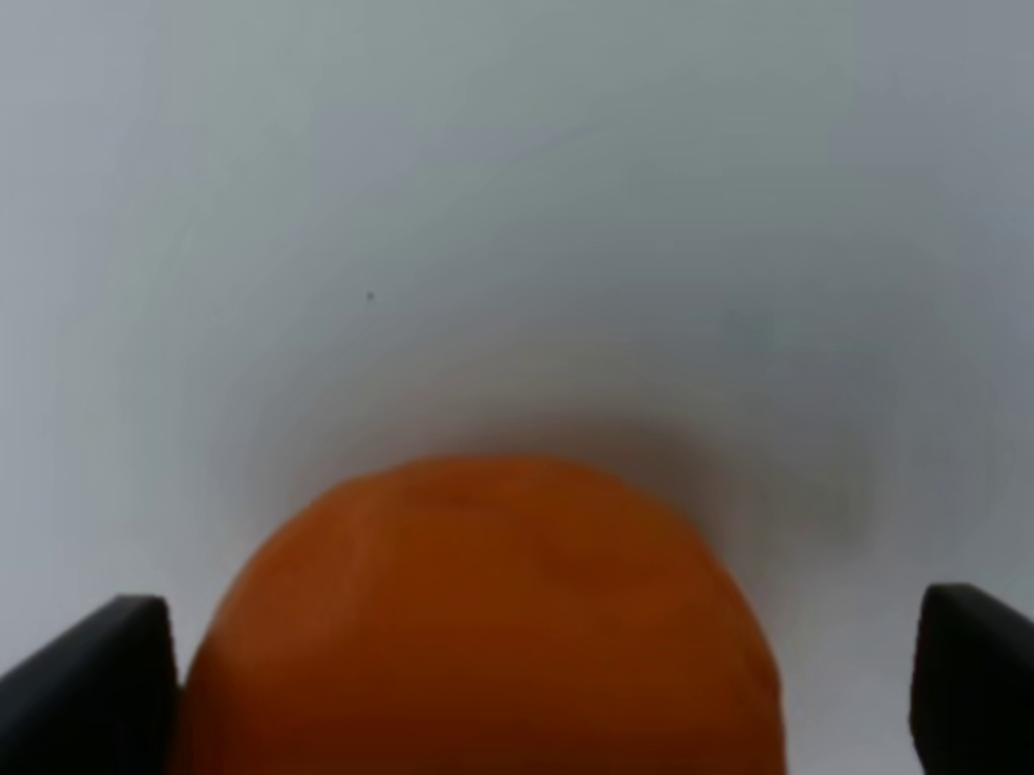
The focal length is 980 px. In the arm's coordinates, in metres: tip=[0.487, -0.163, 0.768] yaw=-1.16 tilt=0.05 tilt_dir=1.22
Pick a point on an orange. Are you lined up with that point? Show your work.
Orange: pixel (508, 614)
Where the gripper would land: (541, 634)
Offset right in the image ≈ -0.004 m
Offset up in the image ≈ 0.014 m
Image right, in the arm's axes = (cos(yaw), sin(yaw)) = (cos(-1.16), sin(-1.16)) = (0.399, -0.917)
Image up, in the arm's axes = (-sin(yaw), cos(yaw)) = (0.917, 0.399)
Move = offset right * image right + offset up * image up = -0.004 * (0.399, -0.917) + 0.014 * (0.917, 0.399) = (0.011, 0.009) m
Target = tip + move = (0.487, -0.163) + (0.011, 0.009) = (0.498, -0.154) m
Length of the move = sqrt(0.011^2 + 0.009^2) = 0.014 m
Lined up (within 0.02 m)? 0.014 < 0.02, so yes
